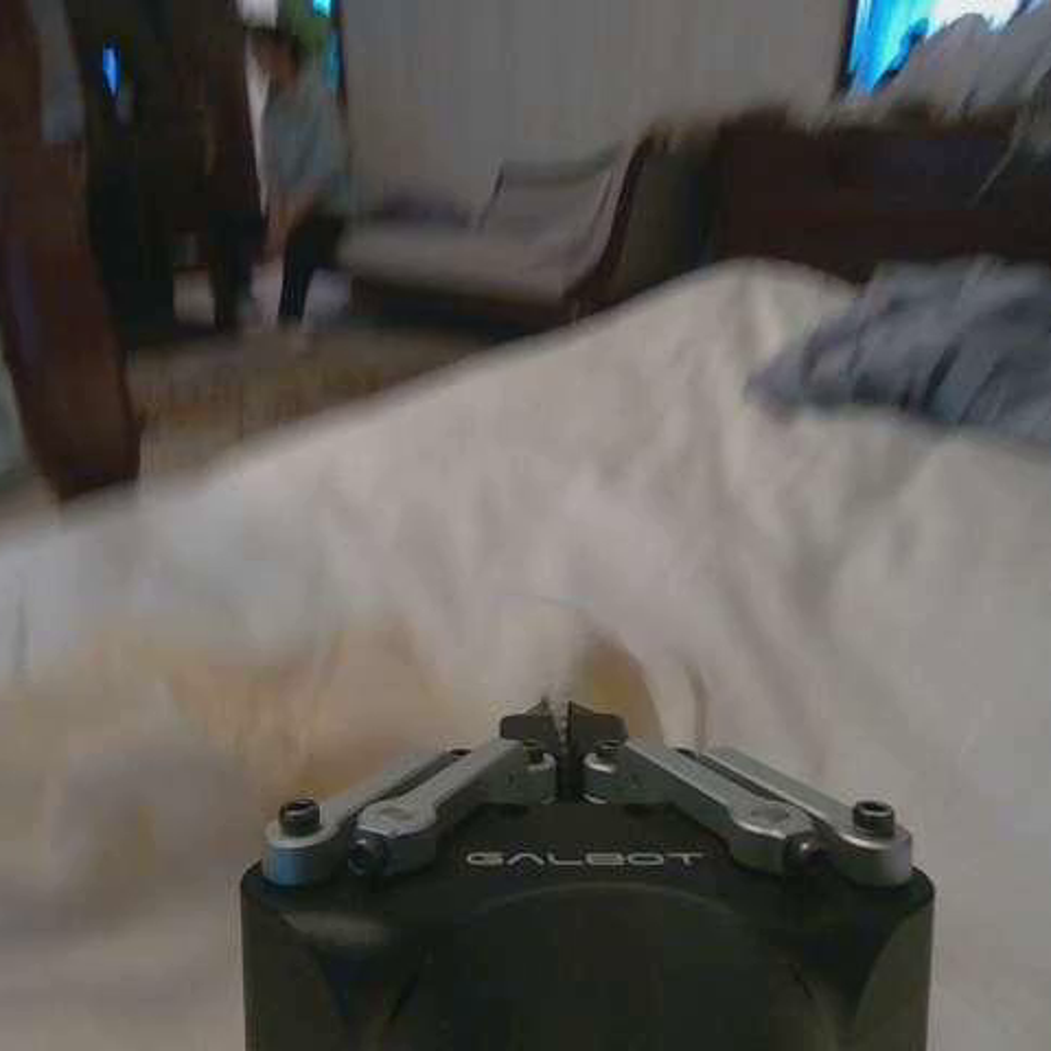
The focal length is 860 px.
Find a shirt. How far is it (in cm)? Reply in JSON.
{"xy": [301, 132], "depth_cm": 346.3}
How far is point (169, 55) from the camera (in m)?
4.293
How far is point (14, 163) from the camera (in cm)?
69.0
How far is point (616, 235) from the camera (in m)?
2.867
